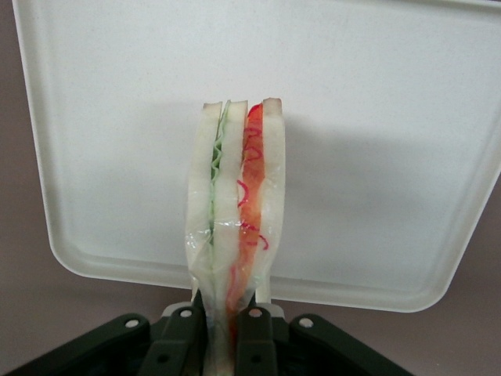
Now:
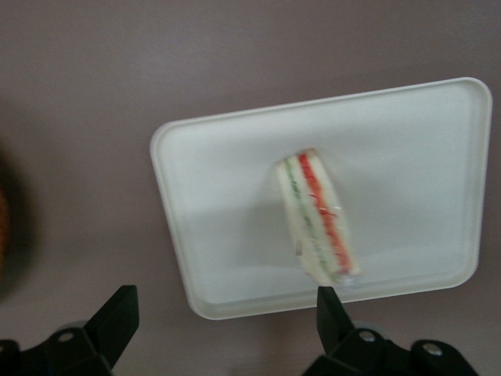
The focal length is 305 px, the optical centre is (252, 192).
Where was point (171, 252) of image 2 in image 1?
[34, 165]
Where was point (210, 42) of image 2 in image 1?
out of view
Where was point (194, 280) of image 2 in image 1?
[64, 215]
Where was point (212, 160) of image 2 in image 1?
[116, 35]
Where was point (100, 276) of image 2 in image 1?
out of view
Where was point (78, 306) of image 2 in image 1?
out of view
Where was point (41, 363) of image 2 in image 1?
on the gripper
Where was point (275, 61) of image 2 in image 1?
out of view
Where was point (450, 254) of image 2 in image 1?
[417, 270]
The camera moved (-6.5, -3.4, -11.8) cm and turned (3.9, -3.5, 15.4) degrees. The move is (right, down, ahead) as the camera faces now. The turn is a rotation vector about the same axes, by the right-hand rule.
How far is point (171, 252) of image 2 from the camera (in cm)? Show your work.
Match in image 1: (34, 165)
Lens distortion: small
With the camera's turn undone = (34, 165) rotated by (-3.9, 3.5, -15.4) degrees = (64, 240)
Shift in x = 64 − 171 = -107 px
Pixels from centre = 64 − 252 = -188 px
Depth = (focal length × move right − pixels from centre × move ahead) / shift = (305 × (-6.5) − (-188) × (-11.8)) / (-107) = (-1982.5 − 2218.4) / (-107) = -4200.9 / (-107) = 39.3 cm
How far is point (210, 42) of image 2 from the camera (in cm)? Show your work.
Match in image 1: out of view, so can't triangulate
Depth ≈ 31.7 cm
